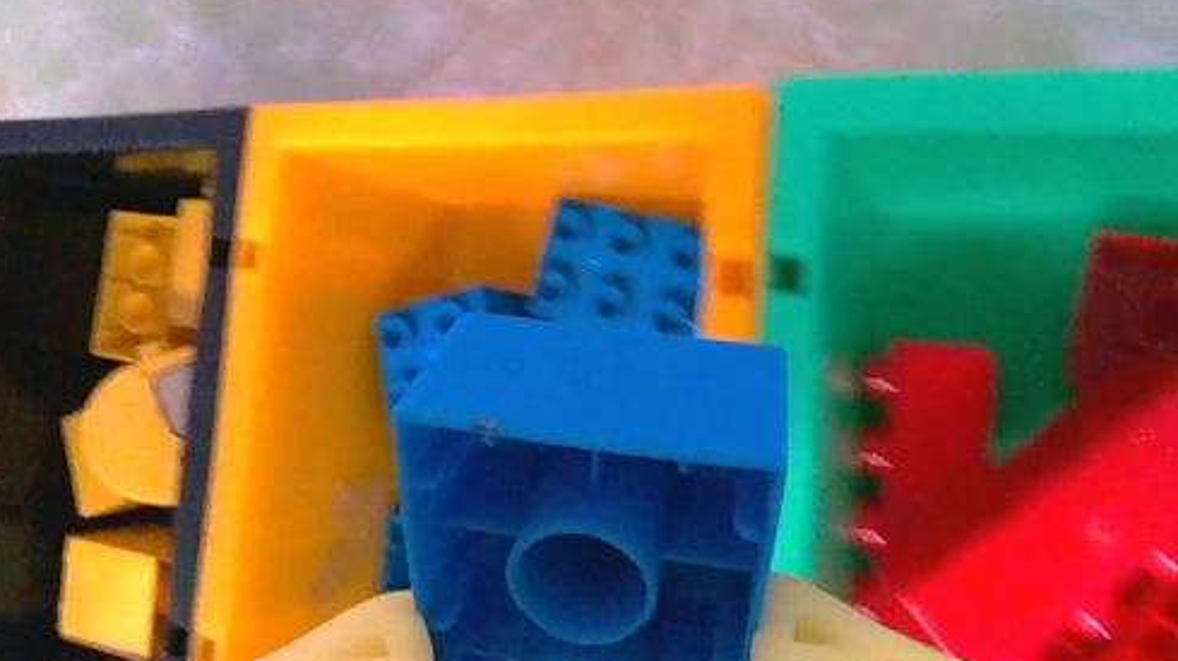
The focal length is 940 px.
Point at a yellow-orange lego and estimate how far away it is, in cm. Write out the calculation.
Location: (111, 568)
Endpoints: (108, 651), (119, 529)
Apparent size = sqrt((119 - 108)^2 + (651 - 529)^2) = 122 px
Actual size ≈ 3.6 cm
Distance from the camera = focal length * actual size / apparent size = 940 * 3.6 / 122 = 27.7 cm
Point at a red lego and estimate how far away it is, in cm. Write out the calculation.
Location: (1034, 551)
Endpoints: (1013, 455), (1130, 586)
Apparent size = sqrt((1130 - 1013)^2 + (586 - 455)^2) = 176 px
Actual size ≈ 2.9 cm
Distance from the camera = focal length * actual size / apparent size = 940 * 2.9 / 176 = 15.5 cm
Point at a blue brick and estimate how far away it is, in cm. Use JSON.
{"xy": [592, 472], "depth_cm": 7.5}
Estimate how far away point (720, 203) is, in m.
0.168
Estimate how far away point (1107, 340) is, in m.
0.187
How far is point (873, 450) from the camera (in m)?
0.196
